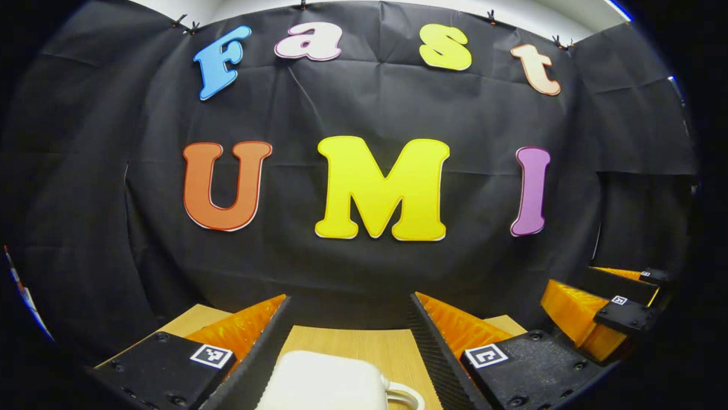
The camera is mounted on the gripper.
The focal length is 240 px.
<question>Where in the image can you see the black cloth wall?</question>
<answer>(358, 268)</answer>
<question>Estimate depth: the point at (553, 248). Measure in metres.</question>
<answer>About 0.582 m.</answer>
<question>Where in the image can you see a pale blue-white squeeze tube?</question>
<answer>No pale blue-white squeeze tube in view.</answer>
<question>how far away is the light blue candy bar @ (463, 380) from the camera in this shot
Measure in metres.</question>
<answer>Can't see any light blue candy bar.</answer>
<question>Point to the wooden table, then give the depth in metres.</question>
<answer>(395, 353), 0.505 m</answer>
